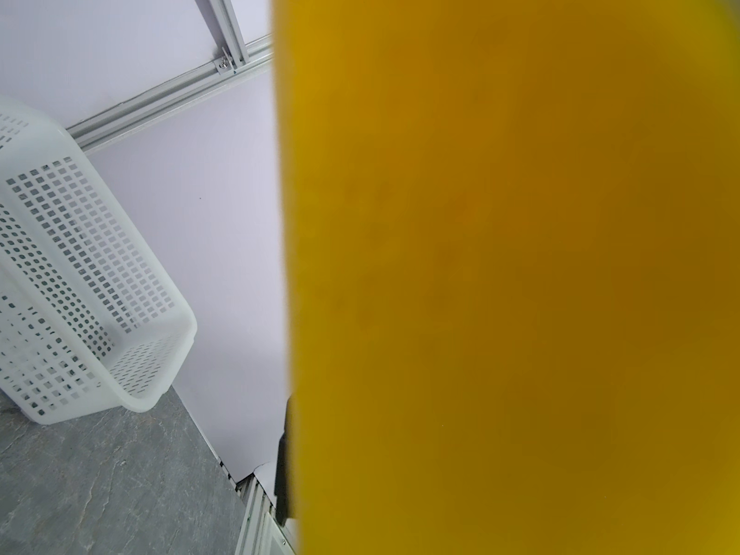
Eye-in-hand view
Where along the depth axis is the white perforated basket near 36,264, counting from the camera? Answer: ~41.4cm
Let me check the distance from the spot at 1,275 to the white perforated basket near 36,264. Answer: ~20.5cm
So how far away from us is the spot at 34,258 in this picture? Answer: ~41.6cm
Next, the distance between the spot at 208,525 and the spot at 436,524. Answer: ~58.8cm
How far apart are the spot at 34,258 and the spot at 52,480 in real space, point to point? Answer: ~27.6cm
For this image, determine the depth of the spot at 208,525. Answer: ~48.6cm
